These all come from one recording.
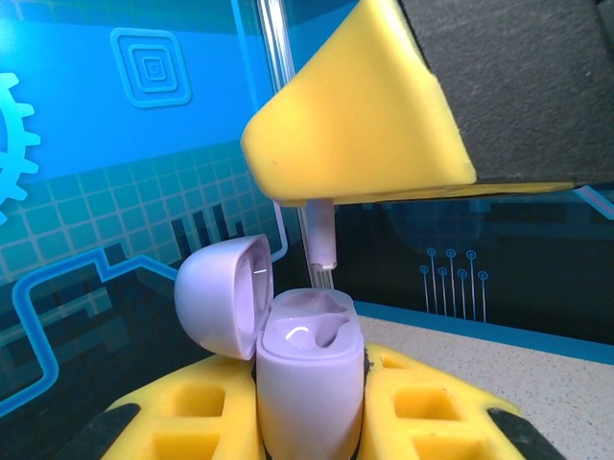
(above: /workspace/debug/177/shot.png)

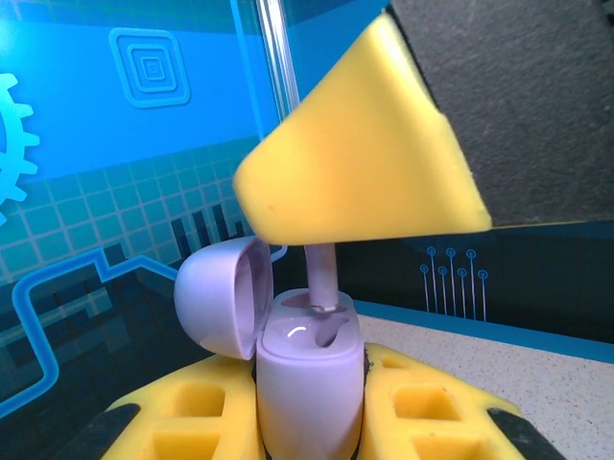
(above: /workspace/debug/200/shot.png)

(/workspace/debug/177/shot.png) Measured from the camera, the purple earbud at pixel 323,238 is 8.2 cm away.
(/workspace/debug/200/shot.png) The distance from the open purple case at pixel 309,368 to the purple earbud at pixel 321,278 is 2.0 cm.
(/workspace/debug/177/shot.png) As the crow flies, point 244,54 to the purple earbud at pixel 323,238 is 73.6 cm.
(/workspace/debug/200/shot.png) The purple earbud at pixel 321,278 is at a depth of 8.1 cm.
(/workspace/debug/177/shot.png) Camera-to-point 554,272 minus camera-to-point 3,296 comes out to 14.9 cm.
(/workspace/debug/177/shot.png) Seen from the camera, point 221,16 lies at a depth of 67.6 cm.
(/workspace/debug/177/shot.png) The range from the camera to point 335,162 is 6.6 cm.
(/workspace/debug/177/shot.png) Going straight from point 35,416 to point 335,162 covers 59.3 cm.
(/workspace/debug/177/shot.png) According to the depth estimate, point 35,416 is 47.2 cm from the camera.
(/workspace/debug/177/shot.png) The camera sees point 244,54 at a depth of 72.1 cm.
